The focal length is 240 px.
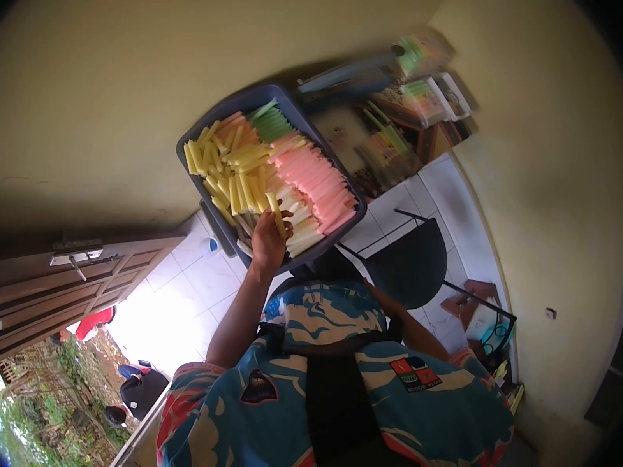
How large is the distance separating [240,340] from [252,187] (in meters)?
0.407

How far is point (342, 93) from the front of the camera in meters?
0.704

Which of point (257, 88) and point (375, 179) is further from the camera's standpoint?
point (375, 179)

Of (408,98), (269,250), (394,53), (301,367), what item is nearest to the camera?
(301,367)

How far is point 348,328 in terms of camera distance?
394 mm

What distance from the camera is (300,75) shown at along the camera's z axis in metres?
0.605

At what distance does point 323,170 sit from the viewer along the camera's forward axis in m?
0.613

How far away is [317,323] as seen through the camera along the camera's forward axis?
39.4cm

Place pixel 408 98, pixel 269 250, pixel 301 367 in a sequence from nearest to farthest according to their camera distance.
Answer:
1. pixel 301 367
2. pixel 269 250
3. pixel 408 98

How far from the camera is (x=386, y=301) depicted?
61.8cm

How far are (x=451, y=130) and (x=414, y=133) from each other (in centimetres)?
20.8

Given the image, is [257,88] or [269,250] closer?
[269,250]

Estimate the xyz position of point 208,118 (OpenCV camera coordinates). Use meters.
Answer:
(-0.297, -0.340, 0.594)

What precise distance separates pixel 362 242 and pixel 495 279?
3.459ft

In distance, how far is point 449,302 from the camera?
1464 millimetres

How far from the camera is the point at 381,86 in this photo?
747 mm

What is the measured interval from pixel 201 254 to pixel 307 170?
1.047m

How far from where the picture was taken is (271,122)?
689 mm

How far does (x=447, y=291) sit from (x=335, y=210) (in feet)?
4.640

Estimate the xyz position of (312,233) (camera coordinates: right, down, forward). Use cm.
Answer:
(0.3, 0.0, 64.8)

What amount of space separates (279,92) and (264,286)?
1.843 ft

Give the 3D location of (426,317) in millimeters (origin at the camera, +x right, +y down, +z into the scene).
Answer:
(860, 615, 1549)

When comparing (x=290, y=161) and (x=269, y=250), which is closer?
(x=269, y=250)
